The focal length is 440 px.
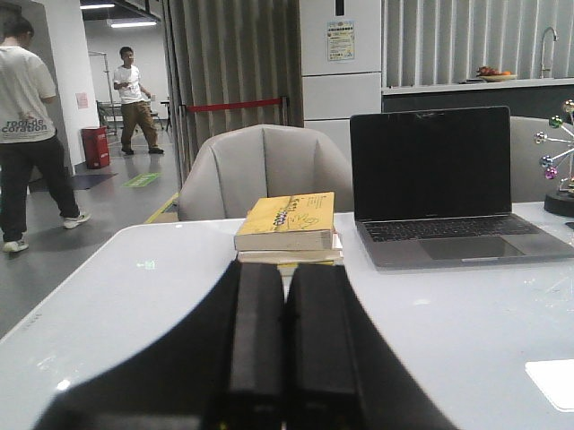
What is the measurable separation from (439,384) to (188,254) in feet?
1.545

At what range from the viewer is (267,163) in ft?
4.044

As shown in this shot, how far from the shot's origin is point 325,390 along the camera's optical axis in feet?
0.228

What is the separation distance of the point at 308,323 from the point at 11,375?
49.9 cm

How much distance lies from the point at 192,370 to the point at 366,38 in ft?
10.928

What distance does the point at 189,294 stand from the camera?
613 mm

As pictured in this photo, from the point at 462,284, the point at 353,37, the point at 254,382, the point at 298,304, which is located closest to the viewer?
the point at 254,382

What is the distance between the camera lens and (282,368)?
78mm

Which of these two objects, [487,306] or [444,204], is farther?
[444,204]

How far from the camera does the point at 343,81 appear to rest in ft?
10.590

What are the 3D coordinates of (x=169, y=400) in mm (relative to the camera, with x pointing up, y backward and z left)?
(-29, -61, 16)

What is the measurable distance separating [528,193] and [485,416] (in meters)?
0.847

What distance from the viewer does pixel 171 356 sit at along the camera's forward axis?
2.85 inches

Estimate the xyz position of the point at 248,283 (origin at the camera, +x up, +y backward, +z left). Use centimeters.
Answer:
(-2.1, -10.6, 0.9)

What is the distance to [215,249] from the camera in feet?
2.529

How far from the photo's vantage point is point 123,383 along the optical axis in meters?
0.064

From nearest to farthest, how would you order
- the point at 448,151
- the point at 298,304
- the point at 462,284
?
the point at 298,304 → the point at 462,284 → the point at 448,151

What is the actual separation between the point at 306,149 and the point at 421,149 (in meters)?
0.419

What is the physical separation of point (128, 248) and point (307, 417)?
2.582 ft

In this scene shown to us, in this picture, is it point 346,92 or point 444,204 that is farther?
point 346,92

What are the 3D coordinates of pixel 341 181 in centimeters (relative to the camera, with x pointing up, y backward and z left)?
(3.5, -111.7, -13.6)

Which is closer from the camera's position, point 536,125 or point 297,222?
point 297,222

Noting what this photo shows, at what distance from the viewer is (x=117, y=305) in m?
0.595
